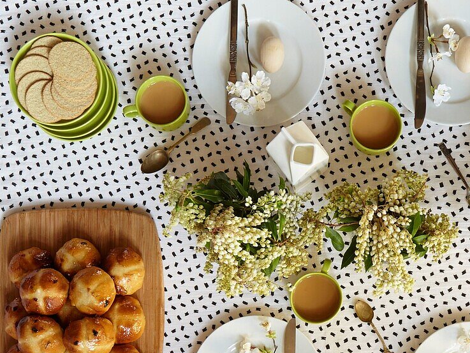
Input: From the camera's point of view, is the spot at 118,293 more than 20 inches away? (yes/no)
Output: yes
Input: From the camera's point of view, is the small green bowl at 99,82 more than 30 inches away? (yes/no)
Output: yes
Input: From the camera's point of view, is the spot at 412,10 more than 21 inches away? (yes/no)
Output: yes
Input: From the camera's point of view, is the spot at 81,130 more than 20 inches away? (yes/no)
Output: yes
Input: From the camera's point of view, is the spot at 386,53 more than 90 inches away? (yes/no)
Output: no
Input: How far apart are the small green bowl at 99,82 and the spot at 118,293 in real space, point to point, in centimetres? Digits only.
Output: 33.2
